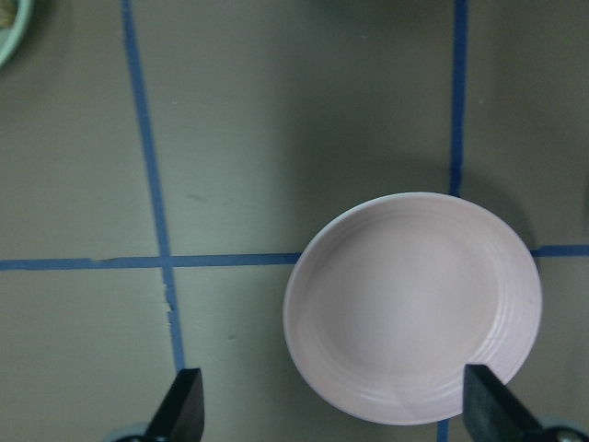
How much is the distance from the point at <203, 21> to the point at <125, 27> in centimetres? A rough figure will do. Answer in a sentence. distance from the point at <203, 21> to the point at <125, 27> is roughly 6 cm
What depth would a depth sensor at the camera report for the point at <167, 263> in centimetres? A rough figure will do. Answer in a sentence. The z-distance from the camera to the point at <167, 263> is 36 cm.
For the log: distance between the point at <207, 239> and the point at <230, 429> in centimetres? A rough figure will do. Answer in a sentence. A string stretched from the point at <207, 239> to the point at <230, 429> would measure 19 cm.
